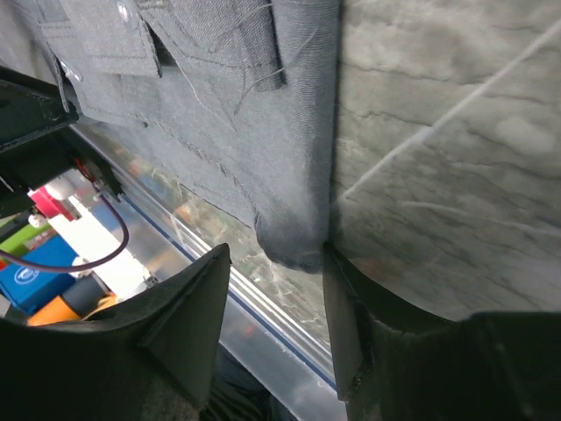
### Along the tool's pointing axis, how far past the tip is the grey cloth at <234, 120>?
(A) 42 millimeters
(B) 22 millimeters
B

### left shift needed to align gripper with the grey cloth at <234, 120>?
(A) No
(B) Yes
B

